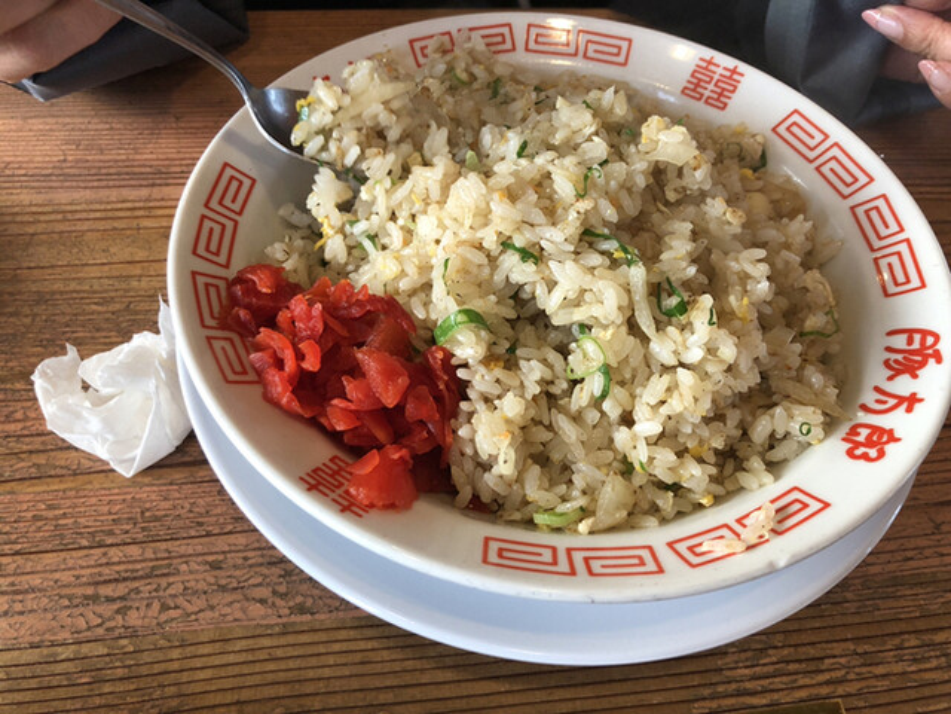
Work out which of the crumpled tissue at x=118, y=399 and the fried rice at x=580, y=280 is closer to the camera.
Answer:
the fried rice
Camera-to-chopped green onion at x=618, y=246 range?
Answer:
about 0.284 m
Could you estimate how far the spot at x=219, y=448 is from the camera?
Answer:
about 0.285 m
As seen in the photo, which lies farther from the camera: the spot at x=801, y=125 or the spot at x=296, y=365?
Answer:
the spot at x=801, y=125
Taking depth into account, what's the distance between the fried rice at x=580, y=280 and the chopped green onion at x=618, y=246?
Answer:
about 0.021 m
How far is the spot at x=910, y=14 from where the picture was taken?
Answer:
about 0.392 m
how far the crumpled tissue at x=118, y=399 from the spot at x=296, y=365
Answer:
about 0.080 m
